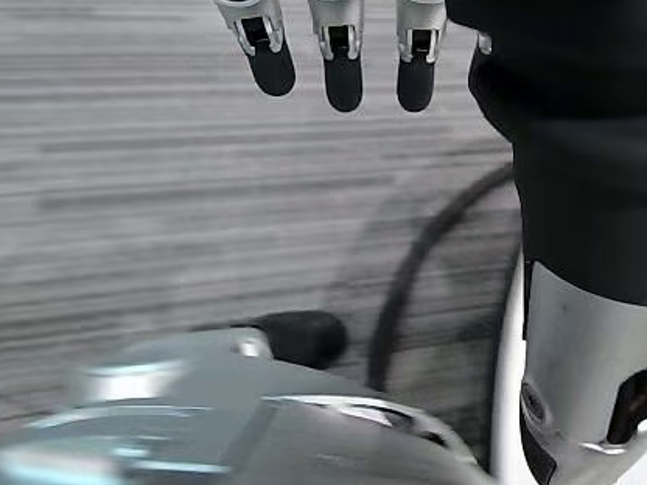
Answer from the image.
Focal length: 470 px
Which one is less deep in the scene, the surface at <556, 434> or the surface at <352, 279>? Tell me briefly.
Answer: Should be the surface at <556, 434>.
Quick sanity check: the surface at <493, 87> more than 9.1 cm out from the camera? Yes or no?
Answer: No.
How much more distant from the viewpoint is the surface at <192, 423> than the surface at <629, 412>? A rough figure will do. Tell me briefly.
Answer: by 11 cm
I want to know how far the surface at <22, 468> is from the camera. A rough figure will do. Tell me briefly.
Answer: 18 cm.
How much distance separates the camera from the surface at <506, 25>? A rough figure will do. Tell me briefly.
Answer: Around 5 cm.
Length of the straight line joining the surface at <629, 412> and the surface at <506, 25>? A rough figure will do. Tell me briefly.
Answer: They're about 7 cm apart.
